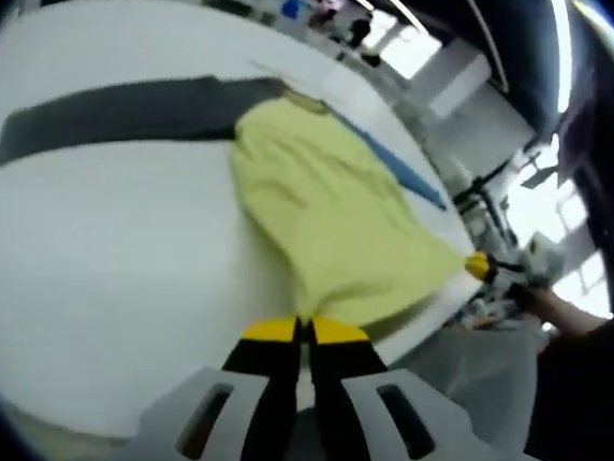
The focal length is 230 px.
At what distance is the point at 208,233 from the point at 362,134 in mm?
421

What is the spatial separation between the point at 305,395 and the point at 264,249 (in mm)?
129

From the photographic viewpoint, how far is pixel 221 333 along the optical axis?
0.459ft

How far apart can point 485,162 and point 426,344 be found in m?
4.862

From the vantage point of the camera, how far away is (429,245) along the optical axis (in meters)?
0.300

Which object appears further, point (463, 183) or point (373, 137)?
point (463, 183)

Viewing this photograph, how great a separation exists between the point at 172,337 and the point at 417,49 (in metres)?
6.163

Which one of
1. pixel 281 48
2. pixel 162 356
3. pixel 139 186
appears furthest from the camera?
pixel 281 48

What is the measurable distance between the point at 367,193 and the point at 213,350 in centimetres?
28.6

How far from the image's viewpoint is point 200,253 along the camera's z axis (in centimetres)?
15.9

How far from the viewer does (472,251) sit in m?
0.608

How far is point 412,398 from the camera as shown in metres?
0.048

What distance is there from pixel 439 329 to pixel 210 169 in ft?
1.317

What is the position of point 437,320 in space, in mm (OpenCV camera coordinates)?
(207, 145, 301)

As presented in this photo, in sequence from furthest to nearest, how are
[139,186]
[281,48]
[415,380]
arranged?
[281,48] > [139,186] > [415,380]

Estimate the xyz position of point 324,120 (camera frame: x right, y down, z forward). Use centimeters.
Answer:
(3.4, -20.2, 38.9)

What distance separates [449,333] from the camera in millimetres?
297

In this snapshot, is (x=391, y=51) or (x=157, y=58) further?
(x=391, y=51)

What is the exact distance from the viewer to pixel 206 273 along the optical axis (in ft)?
0.508

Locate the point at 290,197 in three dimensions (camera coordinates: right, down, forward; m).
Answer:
(-0.016, -0.033, 0.223)

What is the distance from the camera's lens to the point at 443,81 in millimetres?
2957

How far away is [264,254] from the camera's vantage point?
191 millimetres

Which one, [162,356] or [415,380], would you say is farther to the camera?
[162,356]
